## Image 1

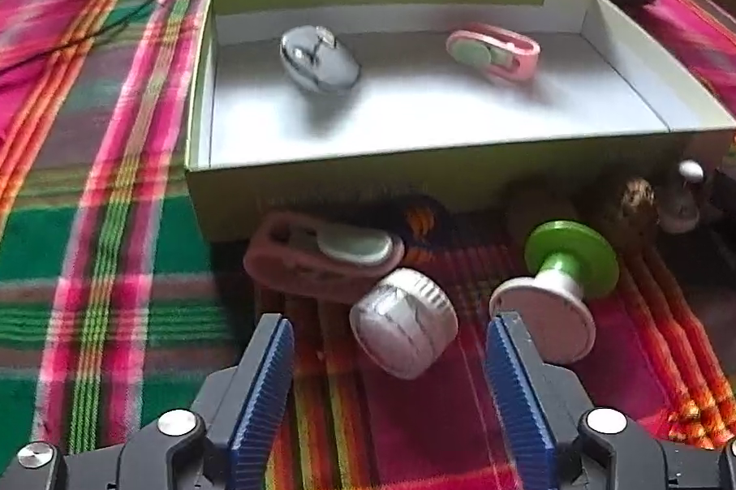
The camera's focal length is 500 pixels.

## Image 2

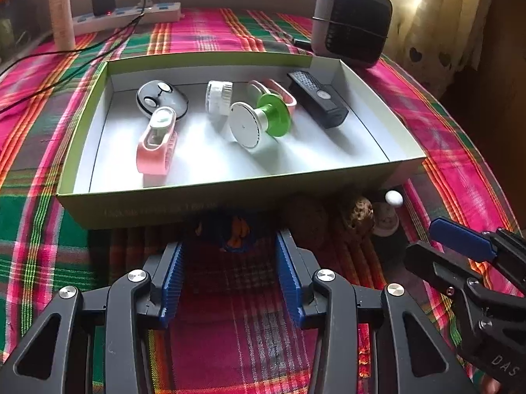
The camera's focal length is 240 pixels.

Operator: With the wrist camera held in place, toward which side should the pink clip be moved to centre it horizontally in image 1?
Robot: left
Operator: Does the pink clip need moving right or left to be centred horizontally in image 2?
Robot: right
